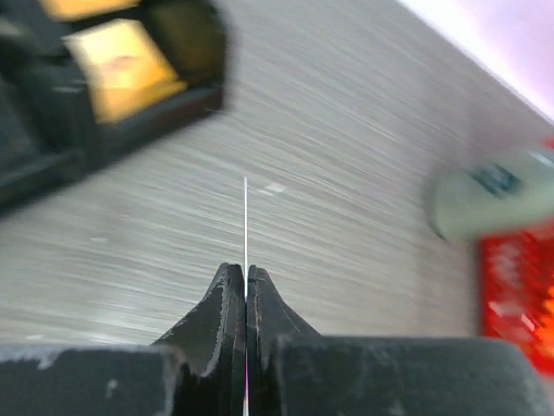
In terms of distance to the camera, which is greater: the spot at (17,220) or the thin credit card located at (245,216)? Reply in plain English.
As for the spot at (17,220) and the thin credit card located at (245,216), the farther away is the thin credit card located at (245,216).
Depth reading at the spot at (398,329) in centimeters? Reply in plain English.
The spot at (398,329) appears at a camera distance of 44.2 centimeters.
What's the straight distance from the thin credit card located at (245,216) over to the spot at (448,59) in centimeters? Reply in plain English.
The estimated distance from the spot at (448,59) to the thin credit card located at (245,216) is 43.4 centimeters.
